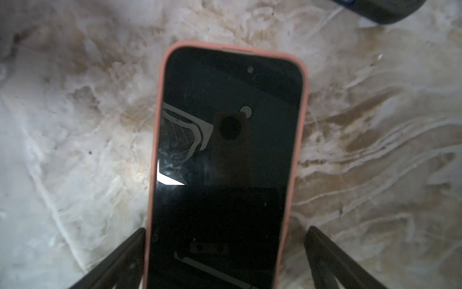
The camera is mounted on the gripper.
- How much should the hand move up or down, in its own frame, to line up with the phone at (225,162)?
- up: 4.1 cm
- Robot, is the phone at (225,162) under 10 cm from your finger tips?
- yep
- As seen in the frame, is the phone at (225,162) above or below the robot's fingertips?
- above
